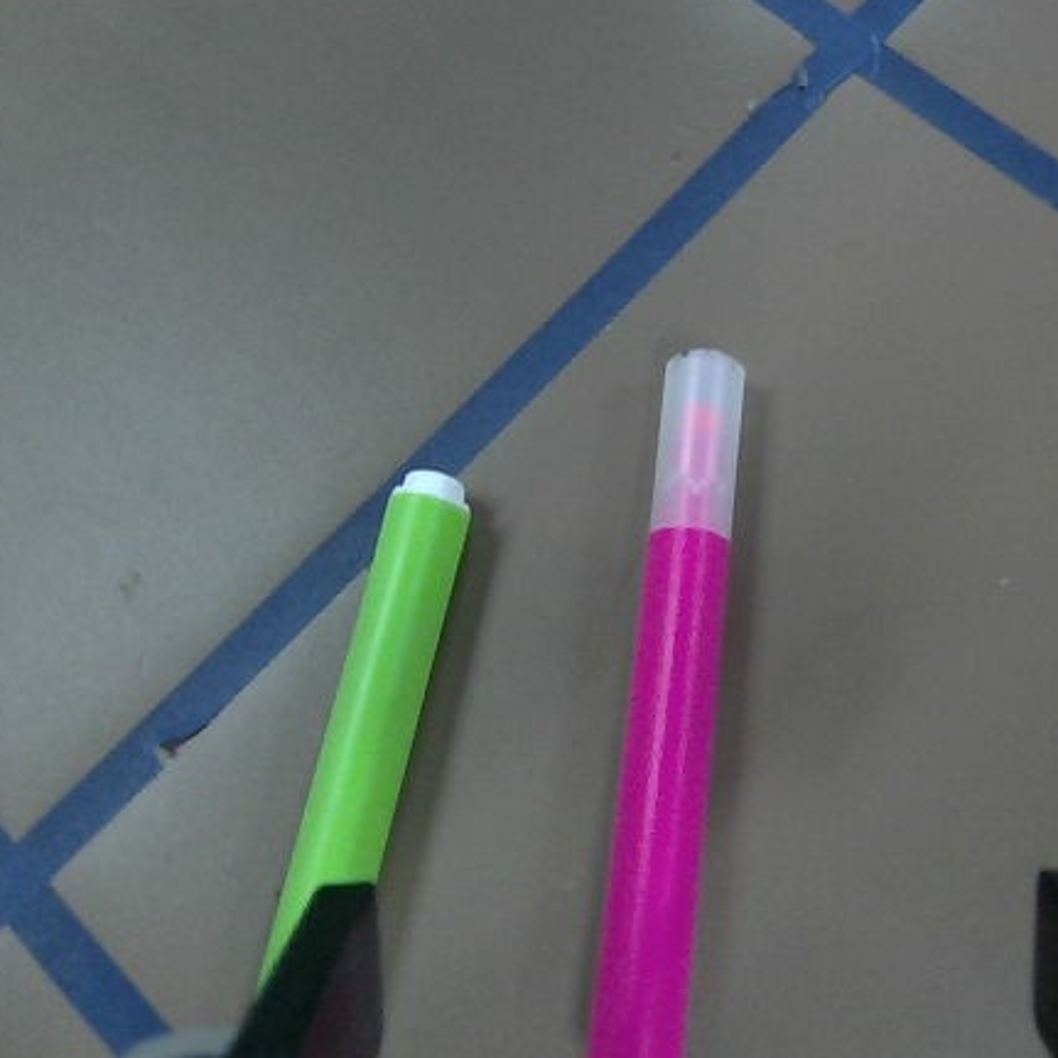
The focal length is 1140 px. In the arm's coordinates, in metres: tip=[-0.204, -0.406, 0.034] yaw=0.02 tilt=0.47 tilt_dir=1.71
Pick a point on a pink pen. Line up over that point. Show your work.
Pink pen: pixel (671, 821)
Where the gripper would land: (701, 911)
Offset right in the image ~ -0.005 m
Offset up in the image ~ 0.014 m
Image right, in the arm's axes = (cos(yaw), sin(yaw)) = (cos(0.02), sin(0.02)) = (1.000, 0.020)
Image up, in the arm's axes = (-sin(yaw), cos(yaw)) = (-0.020, 1.000)
Move = offset right * image right + offset up * image up = -0.005 * (1.000, 0.020) + 0.014 * (-0.020, 1.000) = (-0.005, 0.014) m
Goal = tip + move = (-0.204, -0.406) + (-0.005, 0.014) = (-0.209, -0.392) m
Length of the move = sqrt((-0.005)**2 + 0.014**2) = 0.015 m
Lined up before moving (within 0.02 m)? 0.015 < 0.02, so yes
